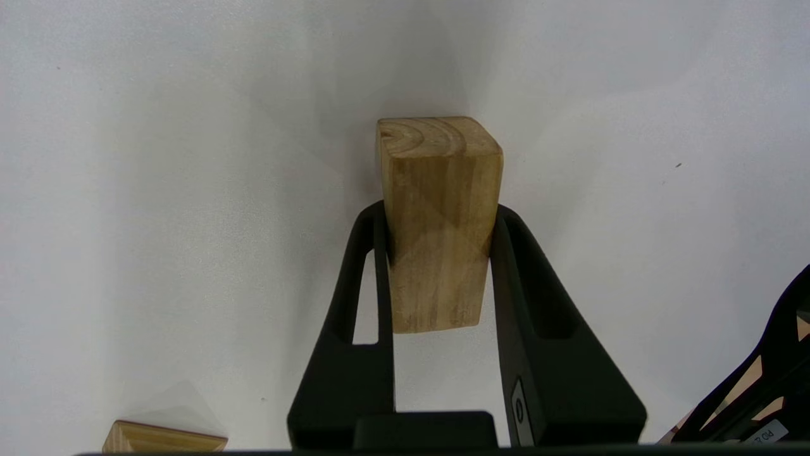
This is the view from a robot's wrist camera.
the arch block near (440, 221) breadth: 2.7 centimeters
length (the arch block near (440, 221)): 6.2 centimeters
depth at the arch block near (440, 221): 10.2 centimeters
